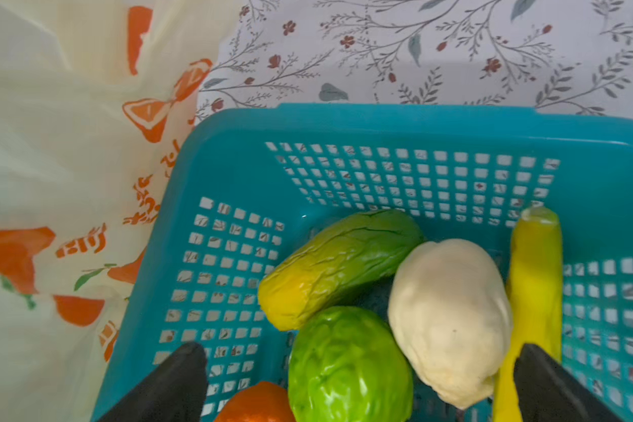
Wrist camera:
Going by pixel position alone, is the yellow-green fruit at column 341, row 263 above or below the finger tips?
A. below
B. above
B
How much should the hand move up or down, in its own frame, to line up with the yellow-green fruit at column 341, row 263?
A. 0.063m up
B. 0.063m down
B
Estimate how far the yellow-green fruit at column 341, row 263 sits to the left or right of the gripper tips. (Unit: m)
0.011m to the left
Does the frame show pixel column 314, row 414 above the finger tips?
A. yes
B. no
B
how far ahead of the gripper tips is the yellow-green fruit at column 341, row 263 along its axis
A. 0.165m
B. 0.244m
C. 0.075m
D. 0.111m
D
